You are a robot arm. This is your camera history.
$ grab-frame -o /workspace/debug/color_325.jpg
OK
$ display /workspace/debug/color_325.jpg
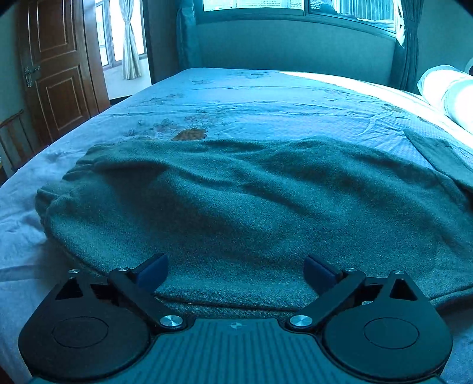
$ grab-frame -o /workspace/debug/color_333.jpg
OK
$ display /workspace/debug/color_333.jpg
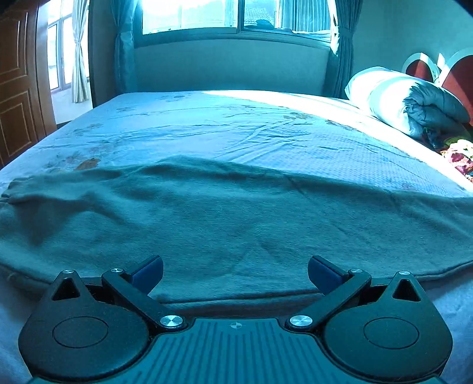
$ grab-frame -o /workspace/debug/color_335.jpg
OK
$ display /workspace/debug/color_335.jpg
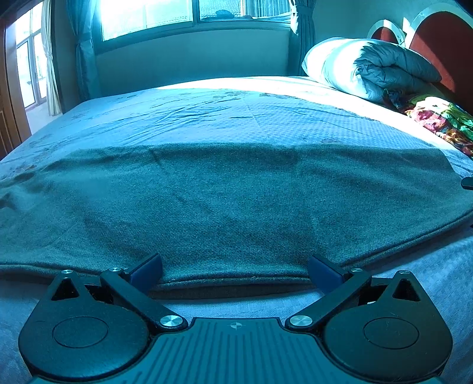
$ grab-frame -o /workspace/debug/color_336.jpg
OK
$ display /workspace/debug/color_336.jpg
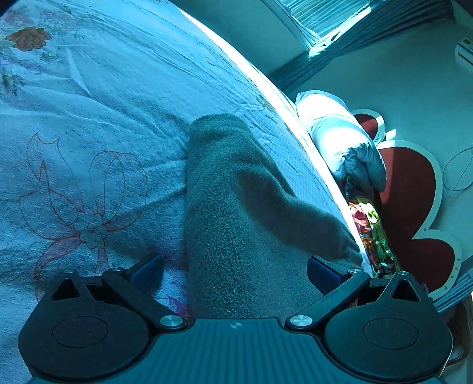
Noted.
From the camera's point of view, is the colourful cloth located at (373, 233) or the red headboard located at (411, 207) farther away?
red headboard

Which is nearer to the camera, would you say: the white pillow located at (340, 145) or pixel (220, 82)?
pixel (220, 82)

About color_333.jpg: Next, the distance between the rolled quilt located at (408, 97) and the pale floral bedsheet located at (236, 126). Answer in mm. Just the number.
676

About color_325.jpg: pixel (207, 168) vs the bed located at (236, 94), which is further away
bed located at (236, 94)

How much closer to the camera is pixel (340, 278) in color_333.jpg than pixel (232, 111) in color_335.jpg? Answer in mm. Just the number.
342

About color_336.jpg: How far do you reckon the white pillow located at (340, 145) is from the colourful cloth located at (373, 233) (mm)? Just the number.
402

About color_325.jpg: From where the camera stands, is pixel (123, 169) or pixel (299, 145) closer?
pixel (123, 169)

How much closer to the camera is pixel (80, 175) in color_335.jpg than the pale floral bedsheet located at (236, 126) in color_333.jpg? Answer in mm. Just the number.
283

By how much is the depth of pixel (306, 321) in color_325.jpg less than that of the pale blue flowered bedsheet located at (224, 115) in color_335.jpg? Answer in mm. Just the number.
356

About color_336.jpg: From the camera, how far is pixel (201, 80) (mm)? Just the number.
325

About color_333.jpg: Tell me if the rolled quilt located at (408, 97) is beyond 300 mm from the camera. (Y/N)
Y

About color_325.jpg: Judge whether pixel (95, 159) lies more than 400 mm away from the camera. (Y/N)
N

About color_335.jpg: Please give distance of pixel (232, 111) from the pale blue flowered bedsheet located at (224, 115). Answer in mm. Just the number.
32

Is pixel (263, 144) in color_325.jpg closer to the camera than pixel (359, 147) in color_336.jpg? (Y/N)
Y

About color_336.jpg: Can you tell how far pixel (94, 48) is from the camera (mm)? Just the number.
167

